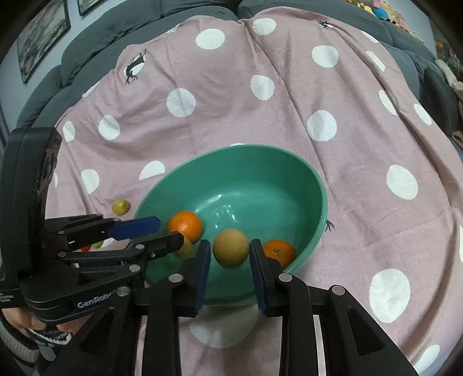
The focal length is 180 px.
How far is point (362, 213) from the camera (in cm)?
21.0
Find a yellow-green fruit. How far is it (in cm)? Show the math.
Location: (230, 243)
Edges: (231, 228), (231, 267)
Apparent size = 267 - 228 = 39 px
Actual size ≈ 2.6 cm
Depth = focal length * actual size / apparent size = 180 * 2.6 / 39 = 12.0 cm
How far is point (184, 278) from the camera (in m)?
0.076
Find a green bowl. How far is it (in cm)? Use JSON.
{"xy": [262, 191], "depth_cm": 25.7}
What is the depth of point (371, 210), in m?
0.203
